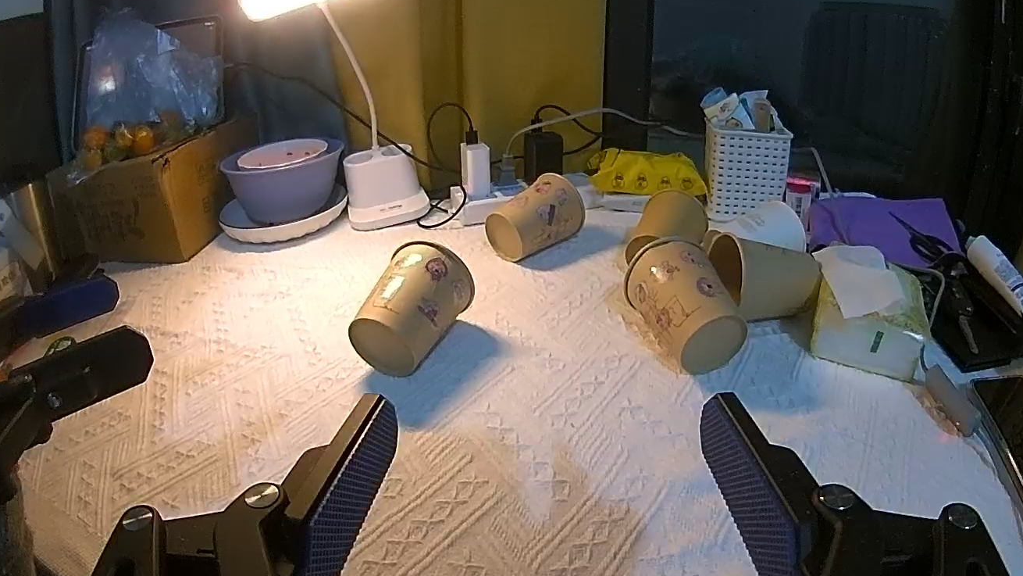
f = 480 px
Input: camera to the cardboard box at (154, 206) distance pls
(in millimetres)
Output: roughly 403 millimetres
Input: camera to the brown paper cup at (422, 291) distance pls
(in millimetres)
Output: roughly 318 millimetres
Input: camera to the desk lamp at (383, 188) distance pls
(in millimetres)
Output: roughly 570 millimetres
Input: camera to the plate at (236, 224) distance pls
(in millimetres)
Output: roughly 499 millimetres
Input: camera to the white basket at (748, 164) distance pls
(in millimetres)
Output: roughly 519 millimetres
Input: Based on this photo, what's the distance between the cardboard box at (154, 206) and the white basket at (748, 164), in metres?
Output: roughly 0.689 metres
